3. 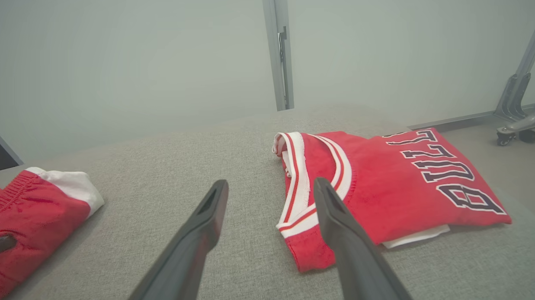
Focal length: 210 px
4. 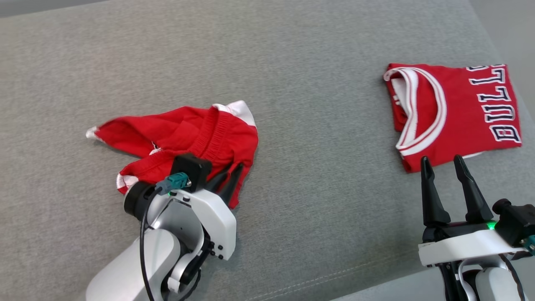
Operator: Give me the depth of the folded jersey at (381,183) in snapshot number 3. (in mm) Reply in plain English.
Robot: From where the picture was taken, the folded jersey at (381,183) in snapshot number 3 is about 192 millimeters away.
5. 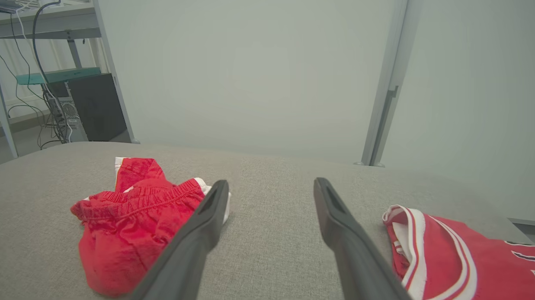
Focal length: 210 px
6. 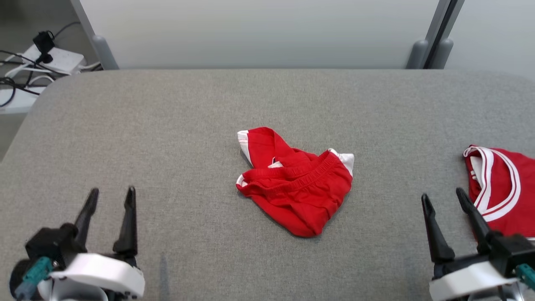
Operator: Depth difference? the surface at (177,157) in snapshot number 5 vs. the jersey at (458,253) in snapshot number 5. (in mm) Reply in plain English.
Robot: With the jersey at (458,253) in snapshot number 5 set to zero depth, the surface at (177,157) in snapshot number 5 sits at 275 millimeters.
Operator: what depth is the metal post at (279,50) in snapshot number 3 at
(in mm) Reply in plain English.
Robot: The metal post at (279,50) in snapshot number 3 is at a depth of 693 millimeters.
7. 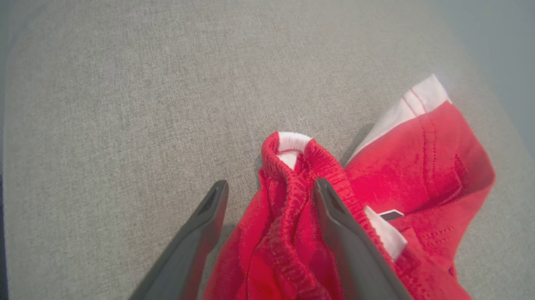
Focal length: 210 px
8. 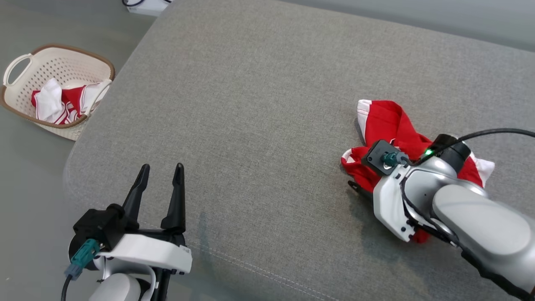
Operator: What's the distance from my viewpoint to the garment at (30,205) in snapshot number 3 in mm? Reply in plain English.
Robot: The garment at (30,205) in snapshot number 3 lies at roughly 183 millimeters from the camera.
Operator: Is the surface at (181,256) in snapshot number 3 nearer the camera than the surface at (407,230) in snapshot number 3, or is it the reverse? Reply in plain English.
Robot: Between the surface at (181,256) in snapshot number 3 and the surface at (407,230) in snapshot number 3, the one closer to the camera is the surface at (181,256) in snapshot number 3.
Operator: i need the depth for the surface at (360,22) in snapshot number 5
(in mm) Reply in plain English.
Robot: Looking through the camera, the surface at (360,22) in snapshot number 5 is about 614 millimeters away.
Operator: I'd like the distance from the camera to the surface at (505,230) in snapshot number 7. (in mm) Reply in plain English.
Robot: The photo places the surface at (505,230) in snapshot number 7 at a depth of 142 millimeters.
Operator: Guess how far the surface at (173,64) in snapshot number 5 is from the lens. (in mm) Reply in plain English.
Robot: Seen from the camera, the surface at (173,64) in snapshot number 5 lies at a depth of 785 millimeters.
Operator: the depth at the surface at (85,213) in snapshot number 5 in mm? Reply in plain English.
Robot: The range from the camera to the surface at (85,213) in snapshot number 5 is 231 millimeters.
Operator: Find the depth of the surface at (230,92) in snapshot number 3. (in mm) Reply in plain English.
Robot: Looking through the camera, the surface at (230,92) in snapshot number 3 is about 735 millimeters away.
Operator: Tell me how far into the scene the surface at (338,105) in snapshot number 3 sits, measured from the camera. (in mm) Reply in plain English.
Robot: From where the picture was taken, the surface at (338,105) in snapshot number 3 is about 468 millimeters away.
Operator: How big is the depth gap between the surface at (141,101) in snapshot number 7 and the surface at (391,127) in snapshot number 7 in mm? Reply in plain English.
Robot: The offset in depth of the surface at (141,101) in snapshot number 7 relative to the surface at (391,127) in snapshot number 7 is 30 millimeters.
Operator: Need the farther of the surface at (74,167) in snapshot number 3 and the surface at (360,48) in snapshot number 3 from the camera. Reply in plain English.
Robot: Between the surface at (360,48) in snapshot number 3 and the surface at (74,167) in snapshot number 3, the one that lies farther from the camera is the surface at (360,48) in snapshot number 3.
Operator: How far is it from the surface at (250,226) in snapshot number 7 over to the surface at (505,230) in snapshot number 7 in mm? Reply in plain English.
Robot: Going straight from the surface at (250,226) in snapshot number 7 to the surface at (505,230) in snapshot number 7 covers 185 millimeters.
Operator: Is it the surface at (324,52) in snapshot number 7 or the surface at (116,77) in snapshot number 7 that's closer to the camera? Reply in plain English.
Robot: Comparing how far the surface at (324,52) in snapshot number 7 and the surface at (116,77) in snapshot number 7 are from the camera, the nearer is the surface at (116,77) in snapshot number 7.
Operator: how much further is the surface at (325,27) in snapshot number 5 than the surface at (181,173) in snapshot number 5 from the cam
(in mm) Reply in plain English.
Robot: Relative to the surface at (181,173) in snapshot number 5, the surface at (325,27) in snapshot number 5 is further back by 243 millimeters.
